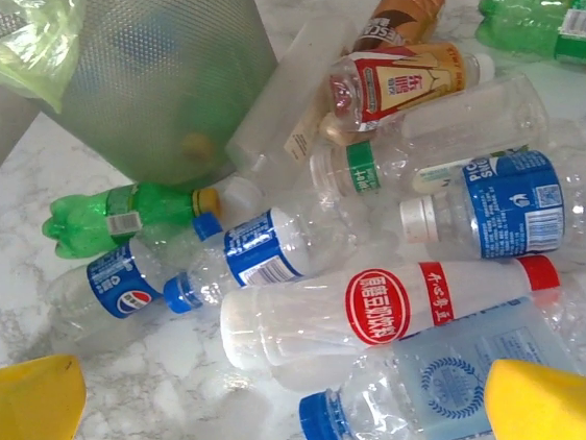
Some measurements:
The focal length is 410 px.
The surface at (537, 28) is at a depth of 12.7 in.
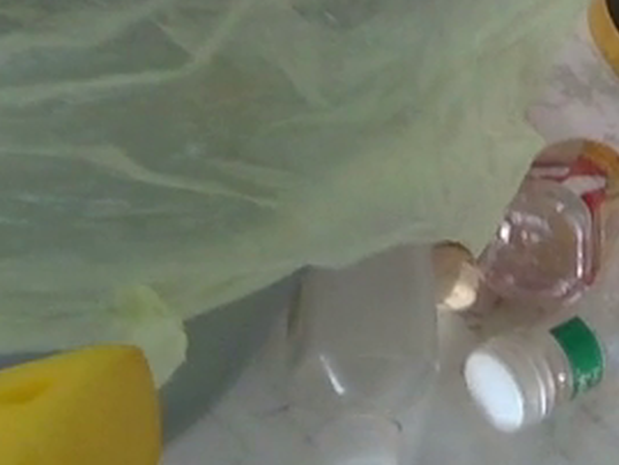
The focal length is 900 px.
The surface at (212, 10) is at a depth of 4.4 in.
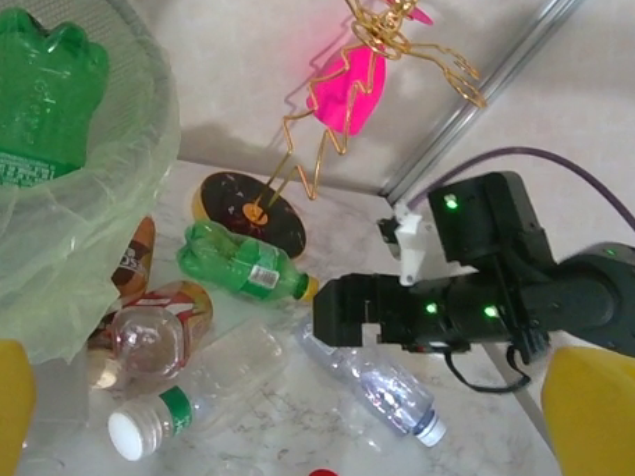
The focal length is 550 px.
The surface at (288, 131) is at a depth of 31.2 in.
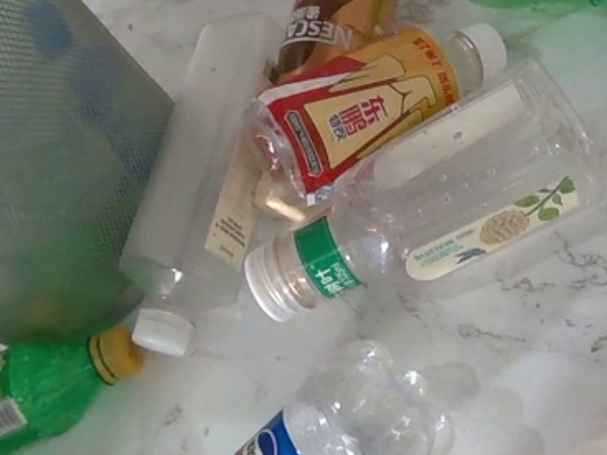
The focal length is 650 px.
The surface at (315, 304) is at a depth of 12.4 in.
